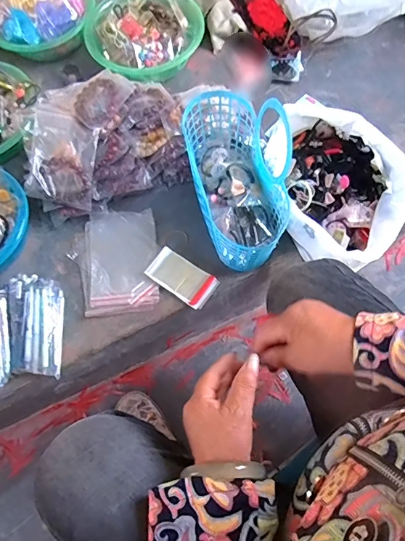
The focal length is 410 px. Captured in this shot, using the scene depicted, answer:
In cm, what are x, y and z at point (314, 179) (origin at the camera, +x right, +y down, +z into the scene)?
(20.0, -15.8, 74.2)

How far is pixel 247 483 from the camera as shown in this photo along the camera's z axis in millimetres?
327

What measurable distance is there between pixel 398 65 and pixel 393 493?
956 mm

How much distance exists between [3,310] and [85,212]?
0.738 ft

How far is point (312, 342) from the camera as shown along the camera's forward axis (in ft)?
1.21

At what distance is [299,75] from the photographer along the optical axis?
92.6 cm

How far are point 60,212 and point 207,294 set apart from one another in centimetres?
31.0

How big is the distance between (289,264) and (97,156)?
1.292ft

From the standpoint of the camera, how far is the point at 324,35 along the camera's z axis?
0.92m

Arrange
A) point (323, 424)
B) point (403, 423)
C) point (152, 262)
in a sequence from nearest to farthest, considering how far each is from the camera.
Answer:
point (403, 423), point (323, 424), point (152, 262)

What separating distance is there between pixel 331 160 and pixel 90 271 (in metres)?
0.48

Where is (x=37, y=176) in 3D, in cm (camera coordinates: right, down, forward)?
(-28.8, -16.1, 77.7)

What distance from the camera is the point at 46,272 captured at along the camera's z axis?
785mm

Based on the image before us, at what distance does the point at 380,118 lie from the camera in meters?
0.87

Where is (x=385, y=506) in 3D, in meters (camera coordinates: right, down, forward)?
(0.103, 0.132, 0.213)

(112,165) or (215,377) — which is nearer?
(215,377)

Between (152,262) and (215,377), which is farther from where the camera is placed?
(152,262)

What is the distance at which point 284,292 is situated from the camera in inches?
21.44

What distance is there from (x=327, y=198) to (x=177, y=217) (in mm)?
282

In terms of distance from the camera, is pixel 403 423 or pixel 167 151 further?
pixel 167 151

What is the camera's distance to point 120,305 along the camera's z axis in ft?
2.43

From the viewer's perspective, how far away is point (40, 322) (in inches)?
27.73

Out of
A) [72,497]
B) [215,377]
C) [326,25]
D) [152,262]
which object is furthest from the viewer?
[326,25]
